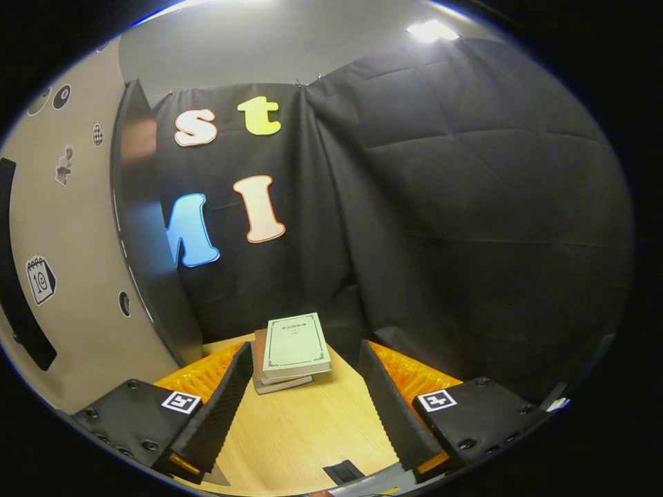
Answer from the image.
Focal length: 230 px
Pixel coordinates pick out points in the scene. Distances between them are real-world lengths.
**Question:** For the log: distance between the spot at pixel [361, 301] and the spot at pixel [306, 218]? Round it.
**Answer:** roughly 44 centimetres

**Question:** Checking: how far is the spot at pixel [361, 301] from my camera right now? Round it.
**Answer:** 86 centimetres from the camera.

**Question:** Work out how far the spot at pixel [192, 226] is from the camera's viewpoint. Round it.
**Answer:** Its depth is about 66 centimetres.

